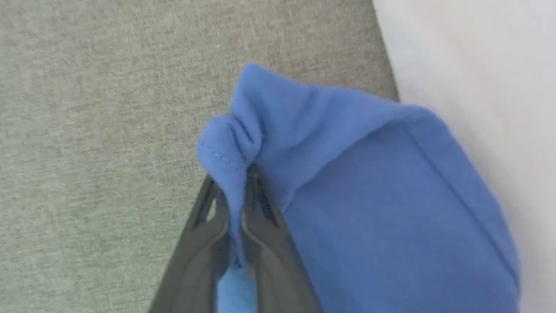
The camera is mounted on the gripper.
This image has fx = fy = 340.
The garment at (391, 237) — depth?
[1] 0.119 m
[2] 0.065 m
1
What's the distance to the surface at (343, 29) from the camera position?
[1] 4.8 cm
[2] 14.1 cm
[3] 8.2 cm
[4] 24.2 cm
2
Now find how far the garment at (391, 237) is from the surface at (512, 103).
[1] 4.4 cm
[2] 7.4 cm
2
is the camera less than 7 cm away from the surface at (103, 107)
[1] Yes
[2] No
2
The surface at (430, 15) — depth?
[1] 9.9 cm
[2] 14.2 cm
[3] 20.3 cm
2
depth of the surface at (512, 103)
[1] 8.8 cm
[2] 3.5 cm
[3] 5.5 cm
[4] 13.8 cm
4
